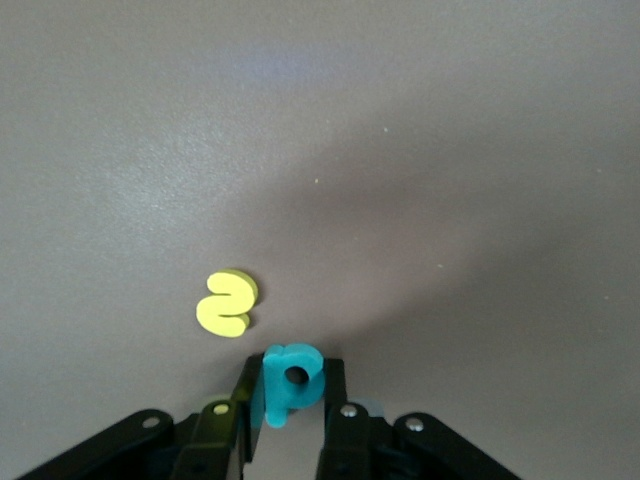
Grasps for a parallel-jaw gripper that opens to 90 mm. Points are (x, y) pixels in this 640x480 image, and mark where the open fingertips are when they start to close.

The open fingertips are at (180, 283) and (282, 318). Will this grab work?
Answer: Yes

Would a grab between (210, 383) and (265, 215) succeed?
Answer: Yes

